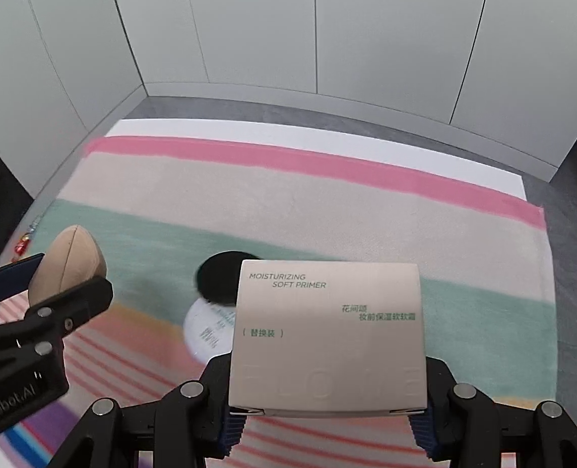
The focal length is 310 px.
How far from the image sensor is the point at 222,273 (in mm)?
220

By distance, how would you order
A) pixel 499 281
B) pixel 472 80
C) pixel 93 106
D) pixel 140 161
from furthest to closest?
pixel 93 106 → pixel 472 80 → pixel 140 161 → pixel 499 281

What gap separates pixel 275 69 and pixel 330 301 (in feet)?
3.645

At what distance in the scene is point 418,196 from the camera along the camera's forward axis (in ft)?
0.870

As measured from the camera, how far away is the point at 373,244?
243mm

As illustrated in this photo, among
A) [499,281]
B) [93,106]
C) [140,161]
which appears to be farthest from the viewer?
[93,106]

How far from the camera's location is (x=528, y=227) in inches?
9.22

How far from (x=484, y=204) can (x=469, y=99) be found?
75.4cm

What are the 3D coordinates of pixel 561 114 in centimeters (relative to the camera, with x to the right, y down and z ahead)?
(81.6, -39.1, 62.1)

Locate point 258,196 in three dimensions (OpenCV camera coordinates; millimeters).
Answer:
(-28, -35, 282)

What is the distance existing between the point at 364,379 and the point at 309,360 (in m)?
0.014

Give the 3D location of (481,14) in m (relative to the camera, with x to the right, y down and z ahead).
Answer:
(0.480, -0.600, 0.548)

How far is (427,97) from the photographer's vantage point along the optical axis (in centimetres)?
85.1

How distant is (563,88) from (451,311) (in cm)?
90.0

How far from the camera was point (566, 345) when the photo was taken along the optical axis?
0.537 m

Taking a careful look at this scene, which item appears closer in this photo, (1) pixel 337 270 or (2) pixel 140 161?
(1) pixel 337 270

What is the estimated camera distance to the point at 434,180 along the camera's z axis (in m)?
0.274

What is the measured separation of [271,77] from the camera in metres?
1.043

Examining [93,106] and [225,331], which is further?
[93,106]

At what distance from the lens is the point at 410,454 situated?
0.152 meters

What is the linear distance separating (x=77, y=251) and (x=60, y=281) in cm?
2.0

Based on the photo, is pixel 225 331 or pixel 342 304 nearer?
pixel 342 304

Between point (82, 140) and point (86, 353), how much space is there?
1.255m
